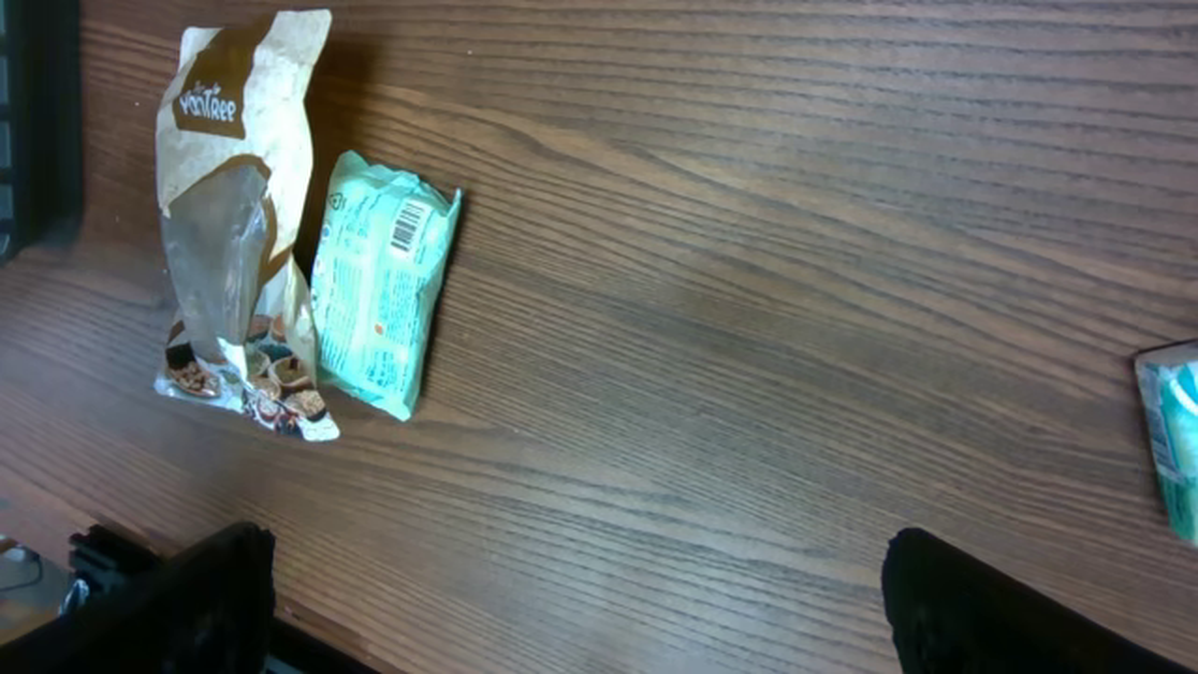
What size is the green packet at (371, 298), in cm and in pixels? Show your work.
Actual size ≈ 12.4 cm
Edges: (350, 393), (400, 172)
Size in pixels = sqrt((400 - 350)^2 + (393 - 172)^2) = 227 px
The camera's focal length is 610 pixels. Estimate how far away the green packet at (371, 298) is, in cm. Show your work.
Distance = focal length * actual size / size in pixels = 610 * 12.4 / 227 = 33.3 cm
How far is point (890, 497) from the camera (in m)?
0.280
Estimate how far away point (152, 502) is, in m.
0.451
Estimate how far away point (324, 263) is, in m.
0.318
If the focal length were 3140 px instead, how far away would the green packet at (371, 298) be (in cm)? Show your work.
Distance = focal length * actual size / size in pixels = 3140 * 12.4 / 227 = 171.5 cm
